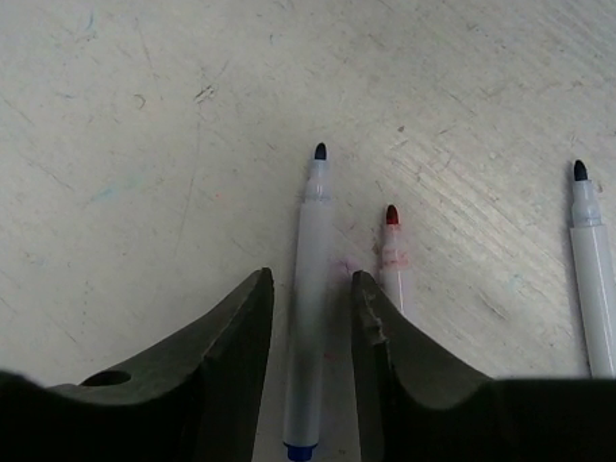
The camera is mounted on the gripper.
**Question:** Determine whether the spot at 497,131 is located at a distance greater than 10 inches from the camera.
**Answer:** no

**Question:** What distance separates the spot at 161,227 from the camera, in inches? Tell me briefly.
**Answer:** About 6.2 inches from the camera.

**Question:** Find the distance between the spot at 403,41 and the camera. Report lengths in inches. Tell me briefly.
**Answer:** 5.8 inches from the camera.

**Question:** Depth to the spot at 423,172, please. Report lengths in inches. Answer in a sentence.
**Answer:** The spot at 423,172 sits about 5.8 inches away.

